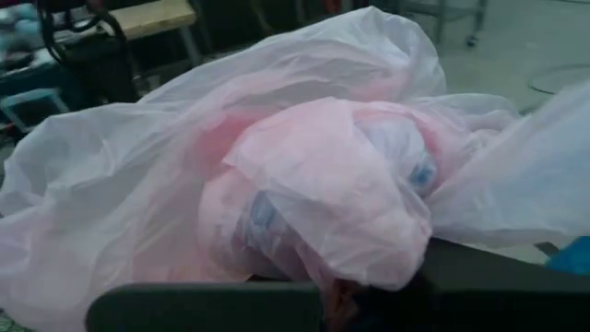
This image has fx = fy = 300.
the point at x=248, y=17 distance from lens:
3.38 meters
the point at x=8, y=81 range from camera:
1.81 meters
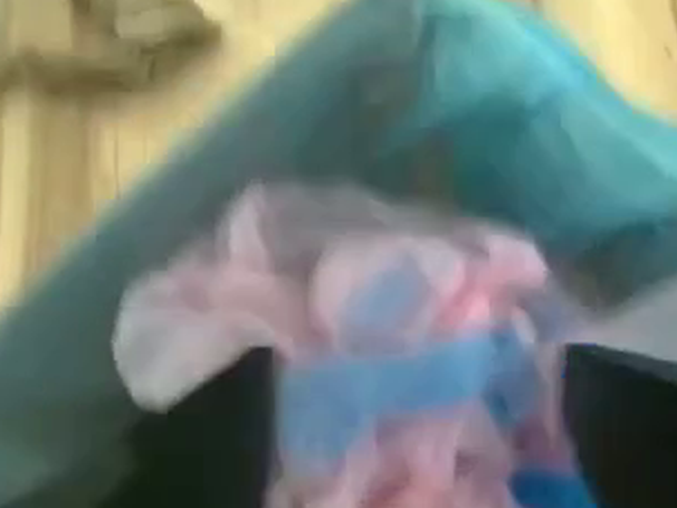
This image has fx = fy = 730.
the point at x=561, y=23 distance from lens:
0.45 meters
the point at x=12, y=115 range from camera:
0.48 meters
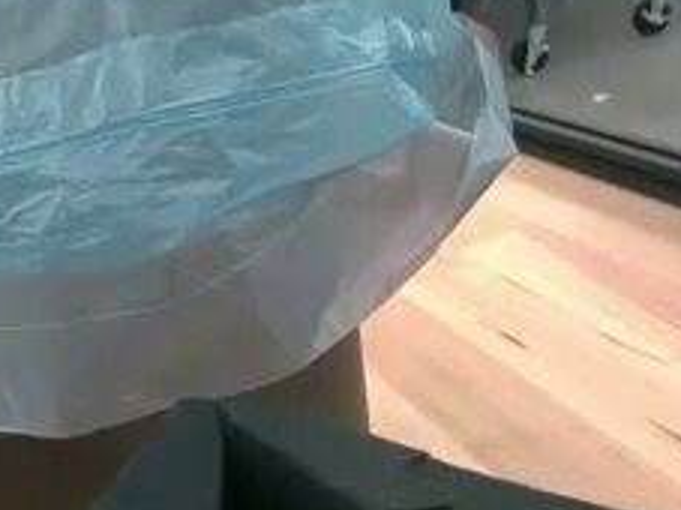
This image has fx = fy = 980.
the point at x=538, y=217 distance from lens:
0.54 meters
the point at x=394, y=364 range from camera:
0.43 meters
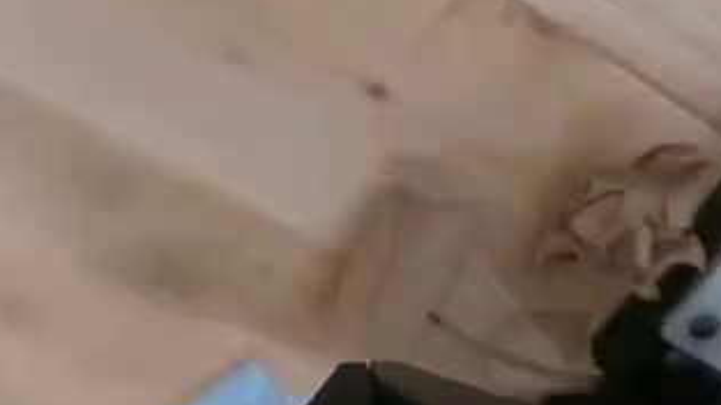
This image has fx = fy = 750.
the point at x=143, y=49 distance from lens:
0.20 meters
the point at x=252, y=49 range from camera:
0.21 meters
